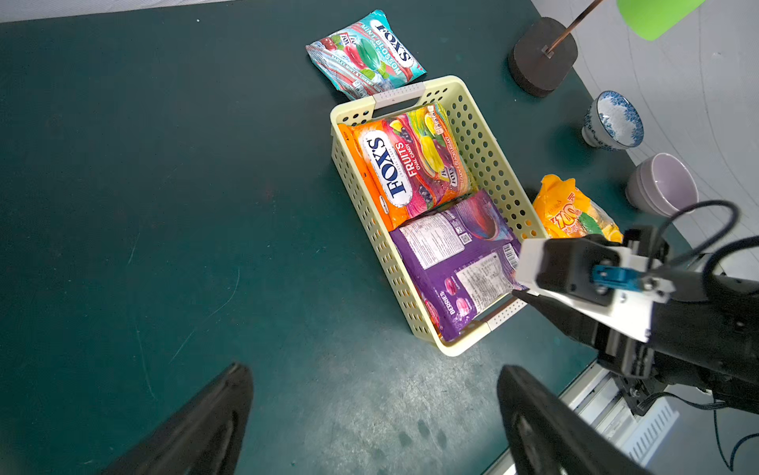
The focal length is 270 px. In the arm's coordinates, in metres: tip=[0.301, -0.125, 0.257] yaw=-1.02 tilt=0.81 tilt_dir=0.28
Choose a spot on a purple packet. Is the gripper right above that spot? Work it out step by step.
Purple packet: at (459, 246)
Where the gripper would land: (321, 336)
Error right in the picture ~ 0.153 m
Error up in the picture ~ 0.096 m
Picture right, in the arm's axes = (cos(yaw), sin(yaw)) = (cos(-1.02), sin(-1.02)) = (0.523, -0.852)
Picture up, in the arm's axes = (-sin(yaw), cos(yaw)) = (0.852, 0.523)
Move = error right * picture right + error up * picture up = 0.153 * (0.523, -0.852) + 0.096 * (0.852, 0.523) = (0.162, -0.080) m
New position = tip + move = (0.301, -0.125) + (0.162, -0.080) = (0.463, -0.205) m
Distance to move = sqrt(0.162**2 + (-0.080)**2) = 0.181 m
Lined up (within 0.02 m)? 0.181 >= 0.02, so no
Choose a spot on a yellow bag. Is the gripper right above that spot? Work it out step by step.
Yellow bag: at (573, 216)
Where the gripper would land: (321, 336)
Error right in the picture ~ 0.369 m
Error up in the picture ~ 0.157 m
Picture right, in the arm's axes = (cos(yaw), sin(yaw)) = (cos(-1.02), sin(-1.02)) = (0.523, -0.852)
Picture up, in the arm's axes = (-sin(yaw), cos(yaw)) = (0.852, 0.523)
Move = error right * picture right + error up * picture up = 0.369 * (0.523, -0.852) + 0.157 * (0.852, 0.523) = (0.327, -0.232) m
New position = tip + move = (0.301, -0.125) + (0.327, -0.232) = (0.628, -0.357) m
Distance to move = sqrt(0.327**2 + (-0.232)**2) = 0.401 m
Lined up (within 0.02 m)? 0.401 >= 0.02, so no
